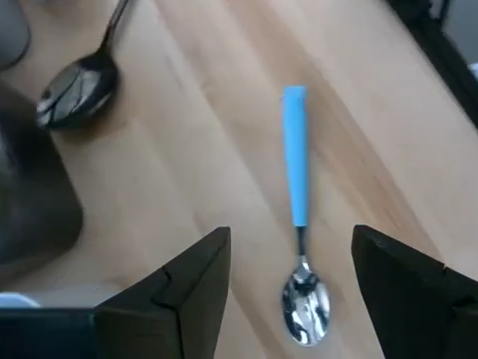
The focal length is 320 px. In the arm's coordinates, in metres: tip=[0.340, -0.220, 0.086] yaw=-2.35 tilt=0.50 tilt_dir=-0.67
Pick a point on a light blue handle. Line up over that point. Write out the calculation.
Light blue handle: pixel (297, 189)
Where the gripper would land: (289, 235)
Offset right in the picture ≈ 0.005 m
Offset up in the picture ≈ 0.028 m
Picture right, in the arm's axes = (cos(yaw), sin(yaw)) = (cos(-2.35), sin(-2.35)) = (-0.703, -0.711)
Picture up, in the arm's axes = (-sin(yaw), cos(yaw)) = (0.711, -0.703)
Move = offset right · picture right + offset up · picture up = 0.005 · (-0.703, -0.711) + 0.028 · (0.711, -0.703) = (0.016, -0.023) m
Goal = tip + move = (0.340, -0.220) + (0.016, -0.023) = (0.356, -0.243) m
Length of the move = √(0.016² + (-0.023)²) = 0.028 m
Lined up before moving (within 0.02 m)? 0.028 ≥ 0.02, so no
